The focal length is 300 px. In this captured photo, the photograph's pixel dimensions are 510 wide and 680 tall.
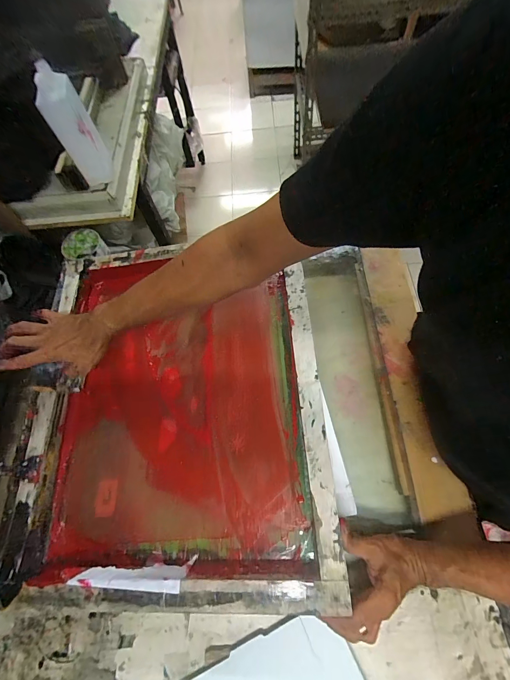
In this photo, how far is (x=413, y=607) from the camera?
39.4 centimetres

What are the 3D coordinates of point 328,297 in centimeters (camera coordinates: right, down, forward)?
(15.1, -8.7, 61.9)

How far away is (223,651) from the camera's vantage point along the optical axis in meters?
0.388

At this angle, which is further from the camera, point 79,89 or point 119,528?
point 79,89

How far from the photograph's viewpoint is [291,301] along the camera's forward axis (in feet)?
1.607

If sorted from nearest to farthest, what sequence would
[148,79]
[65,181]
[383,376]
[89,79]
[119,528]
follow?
[119,528]
[383,376]
[65,181]
[89,79]
[148,79]

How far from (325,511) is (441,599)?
209mm

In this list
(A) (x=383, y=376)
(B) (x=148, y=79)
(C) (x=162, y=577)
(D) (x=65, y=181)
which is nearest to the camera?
(C) (x=162, y=577)

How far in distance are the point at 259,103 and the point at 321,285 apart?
2.044 meters

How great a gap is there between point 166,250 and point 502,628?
29.06 inches

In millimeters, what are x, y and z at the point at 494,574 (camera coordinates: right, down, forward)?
(257, 252, 323)

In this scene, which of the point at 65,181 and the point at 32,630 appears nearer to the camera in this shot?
the point at 32,630

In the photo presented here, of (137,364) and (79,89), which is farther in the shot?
(79,89)

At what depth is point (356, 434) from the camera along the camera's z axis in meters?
0.519

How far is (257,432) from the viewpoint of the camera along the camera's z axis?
46.0 cm

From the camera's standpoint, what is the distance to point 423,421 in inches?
19.16

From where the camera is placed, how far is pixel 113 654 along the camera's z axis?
396 millimetres

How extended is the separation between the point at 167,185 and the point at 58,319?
0.833 meters

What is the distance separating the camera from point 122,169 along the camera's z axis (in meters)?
0.802

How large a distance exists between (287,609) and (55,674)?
0.323 meters

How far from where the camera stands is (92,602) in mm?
372

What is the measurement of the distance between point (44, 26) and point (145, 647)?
4.014 ft

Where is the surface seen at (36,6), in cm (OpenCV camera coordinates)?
(-48.7, -74.3, 67.1)
